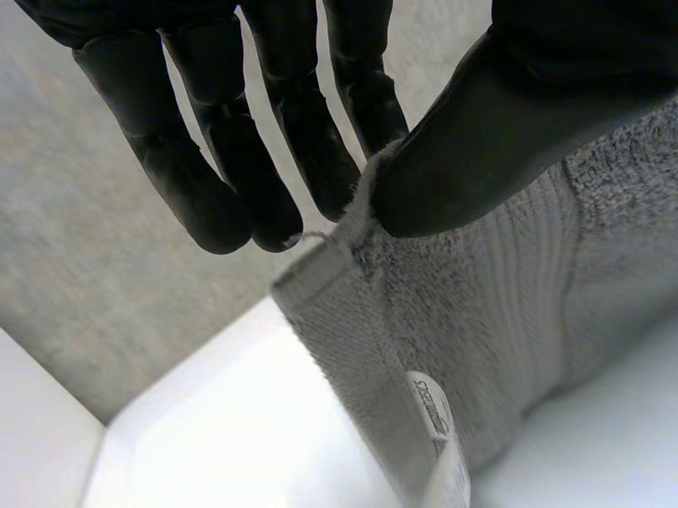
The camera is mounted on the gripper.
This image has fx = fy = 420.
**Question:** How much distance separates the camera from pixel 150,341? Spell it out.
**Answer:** Sixty-seven centimetres

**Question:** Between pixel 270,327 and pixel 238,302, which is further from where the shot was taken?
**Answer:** Pixel 238,302

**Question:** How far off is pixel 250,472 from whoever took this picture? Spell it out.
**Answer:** Thirty-six centimetres

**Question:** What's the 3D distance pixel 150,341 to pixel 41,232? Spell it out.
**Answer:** Twenty-three centimetres

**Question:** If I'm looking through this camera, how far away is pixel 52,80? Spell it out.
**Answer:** Fifty-nine centimetres

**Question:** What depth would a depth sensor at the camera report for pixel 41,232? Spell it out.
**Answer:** Sixty centimetres

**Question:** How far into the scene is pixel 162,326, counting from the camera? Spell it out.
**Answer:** Sixty-eight centimetres

